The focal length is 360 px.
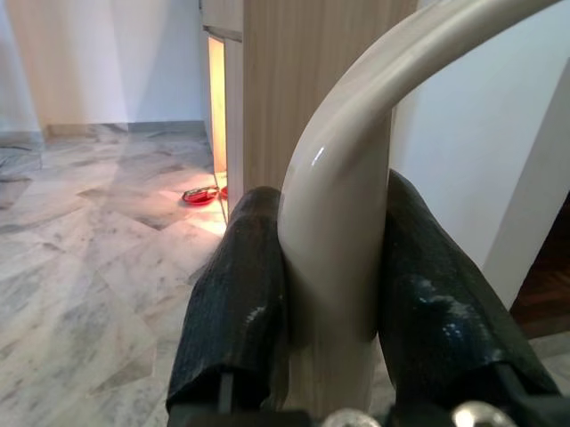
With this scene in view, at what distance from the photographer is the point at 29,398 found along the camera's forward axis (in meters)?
0.808

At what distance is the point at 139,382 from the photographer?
2.785ft

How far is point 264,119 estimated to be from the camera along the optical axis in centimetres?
91.2

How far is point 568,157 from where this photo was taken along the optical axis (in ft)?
2.261

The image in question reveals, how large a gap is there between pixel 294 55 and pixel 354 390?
878 millimetres

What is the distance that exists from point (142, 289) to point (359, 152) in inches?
47.14

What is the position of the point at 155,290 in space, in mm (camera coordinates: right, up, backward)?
(-409, -263, -1128)

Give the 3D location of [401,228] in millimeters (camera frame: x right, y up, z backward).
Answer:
(21, -4, -66)

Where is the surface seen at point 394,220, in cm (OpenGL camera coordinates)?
(2.1, -0.2, -6.8)

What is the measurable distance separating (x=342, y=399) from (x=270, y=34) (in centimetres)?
87.1

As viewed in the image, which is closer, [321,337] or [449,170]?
[321,337]

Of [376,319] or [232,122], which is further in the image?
[232,122]

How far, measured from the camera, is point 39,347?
36.01 inches

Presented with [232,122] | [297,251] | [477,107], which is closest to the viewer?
[297,251]

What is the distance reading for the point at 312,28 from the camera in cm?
84.7

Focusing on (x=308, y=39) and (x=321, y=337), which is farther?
(x=308, y=39)

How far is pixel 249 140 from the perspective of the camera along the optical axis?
0.930m

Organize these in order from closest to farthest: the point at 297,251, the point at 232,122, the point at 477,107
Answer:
the point at 297,251, the point at 477,107, the point at 232,122

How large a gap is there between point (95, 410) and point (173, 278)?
0.451 m

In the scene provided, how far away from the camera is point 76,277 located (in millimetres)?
1159

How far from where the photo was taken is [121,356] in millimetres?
908

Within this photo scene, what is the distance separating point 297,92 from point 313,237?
89.1 cm
